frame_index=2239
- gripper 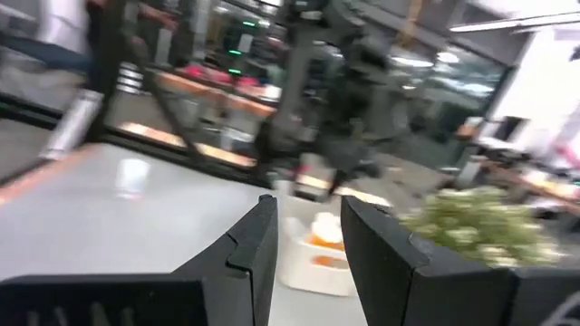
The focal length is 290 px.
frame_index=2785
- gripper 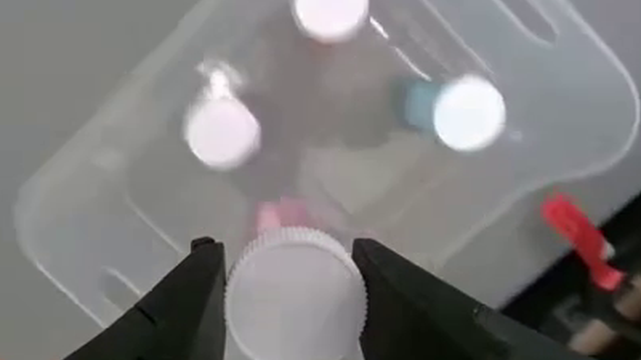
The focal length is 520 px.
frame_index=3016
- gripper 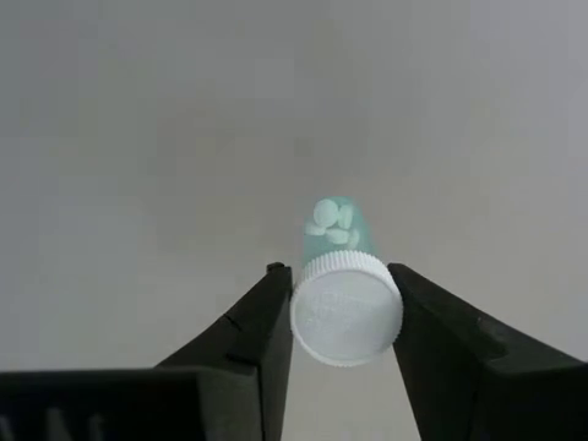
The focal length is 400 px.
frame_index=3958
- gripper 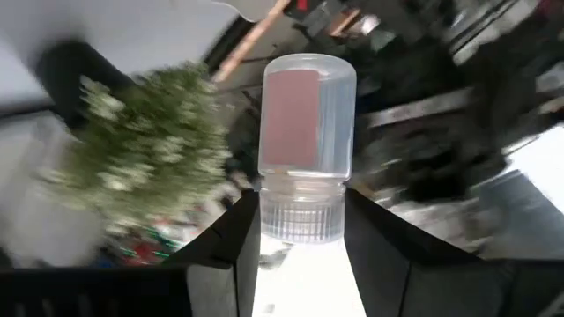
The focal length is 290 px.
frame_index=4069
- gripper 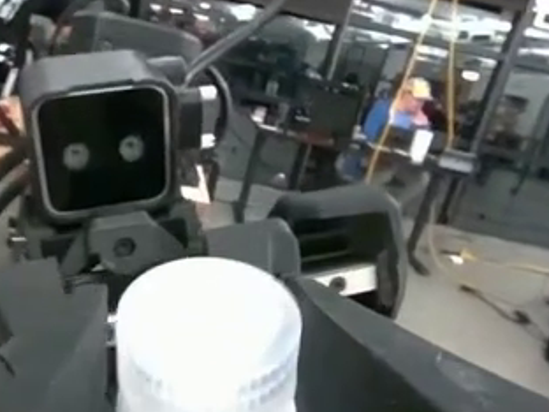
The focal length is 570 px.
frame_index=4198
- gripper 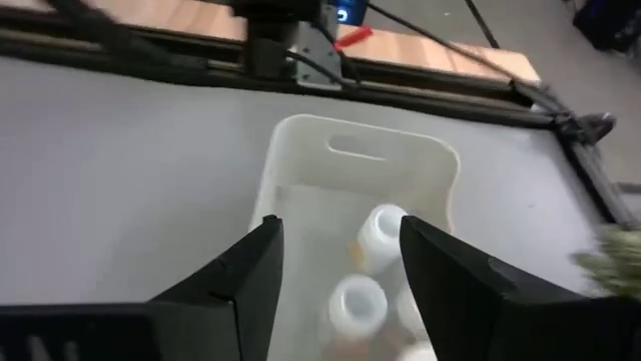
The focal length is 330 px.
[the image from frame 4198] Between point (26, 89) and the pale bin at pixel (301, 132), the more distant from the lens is point (26, 89).
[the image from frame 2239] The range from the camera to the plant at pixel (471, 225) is 0.37 meters.
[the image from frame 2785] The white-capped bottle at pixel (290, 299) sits 0.09 meters from the camera.
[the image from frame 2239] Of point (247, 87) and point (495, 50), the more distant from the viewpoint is point (495, 50).
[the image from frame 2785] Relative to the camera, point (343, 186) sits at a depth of 0.27 meters.
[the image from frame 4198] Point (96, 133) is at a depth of 0.29 meters.
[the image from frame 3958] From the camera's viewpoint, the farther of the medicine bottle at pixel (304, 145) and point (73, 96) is point (73, 96).
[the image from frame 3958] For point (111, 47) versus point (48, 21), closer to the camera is point (48, 21).
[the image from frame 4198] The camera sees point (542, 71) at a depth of 2.11 meters.
